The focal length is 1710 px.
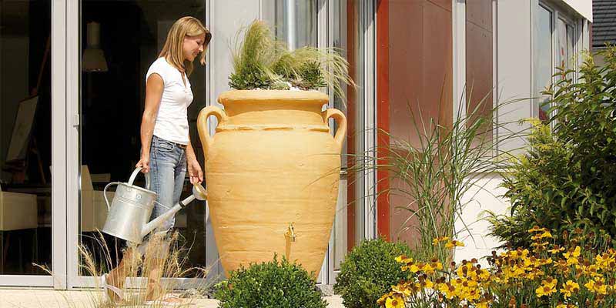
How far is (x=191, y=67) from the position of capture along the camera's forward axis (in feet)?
31.9

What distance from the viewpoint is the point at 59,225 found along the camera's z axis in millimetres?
10139

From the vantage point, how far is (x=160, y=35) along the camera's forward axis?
33.5 feet

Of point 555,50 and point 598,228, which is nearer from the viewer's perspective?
point 598,228

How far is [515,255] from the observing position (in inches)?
247

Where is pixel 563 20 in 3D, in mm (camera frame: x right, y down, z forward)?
(3041, -1592, 20397)

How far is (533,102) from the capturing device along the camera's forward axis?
15447mm

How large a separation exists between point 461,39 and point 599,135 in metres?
6.56

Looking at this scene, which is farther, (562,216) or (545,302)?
(562,216)

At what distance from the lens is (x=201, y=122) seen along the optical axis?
28.4 ft

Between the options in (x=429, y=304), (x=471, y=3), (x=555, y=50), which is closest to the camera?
(x=429, y=304)

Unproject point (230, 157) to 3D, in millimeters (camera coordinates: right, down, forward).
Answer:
(-378, 17, 8372)

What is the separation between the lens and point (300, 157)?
27.4 feet

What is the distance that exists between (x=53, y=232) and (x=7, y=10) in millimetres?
1435

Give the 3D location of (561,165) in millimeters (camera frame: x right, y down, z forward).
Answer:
(1231, 54, 8306)

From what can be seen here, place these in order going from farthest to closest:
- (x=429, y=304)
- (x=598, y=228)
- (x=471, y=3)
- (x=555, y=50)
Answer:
(x=555, y=50), (x=471, y=3), (x=598, y=228), (x=429, y=304)

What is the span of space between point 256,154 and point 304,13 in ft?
6.35

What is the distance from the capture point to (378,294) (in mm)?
7809

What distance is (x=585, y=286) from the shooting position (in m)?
6.03

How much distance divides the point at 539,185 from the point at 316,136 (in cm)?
115

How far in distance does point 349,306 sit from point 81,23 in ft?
10.0

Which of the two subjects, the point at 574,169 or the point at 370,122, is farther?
the point at 370,122

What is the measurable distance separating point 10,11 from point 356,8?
2.26 meters
